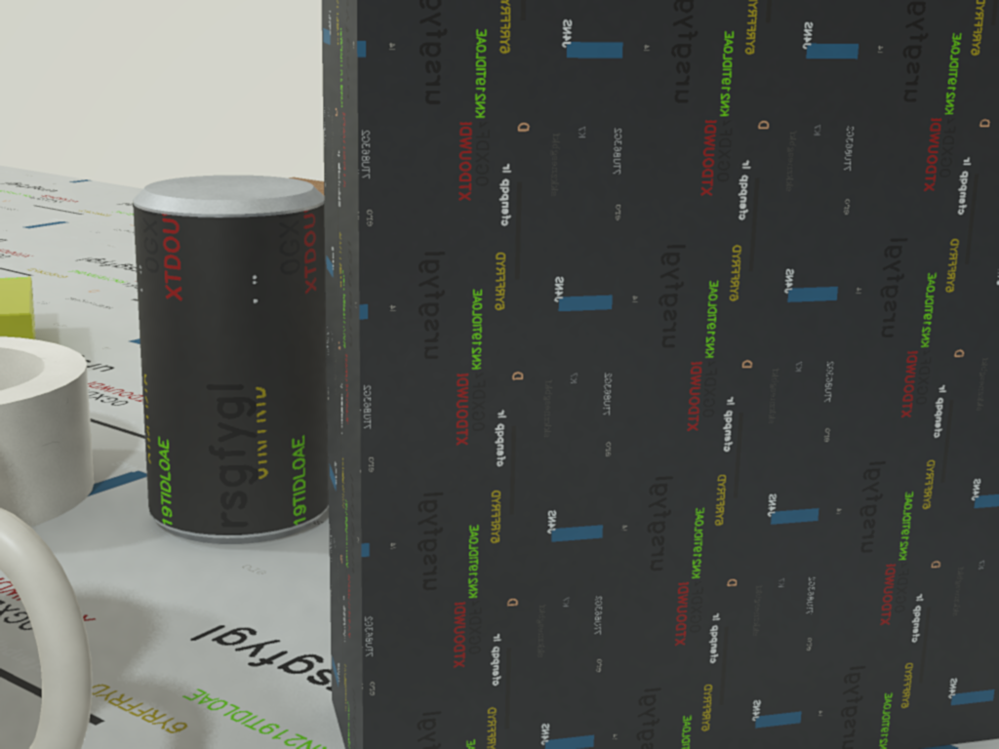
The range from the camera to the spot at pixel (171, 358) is 19 in.
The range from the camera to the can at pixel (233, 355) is 19 in.
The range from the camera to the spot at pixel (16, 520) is 12 in.
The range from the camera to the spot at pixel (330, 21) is 13 in.
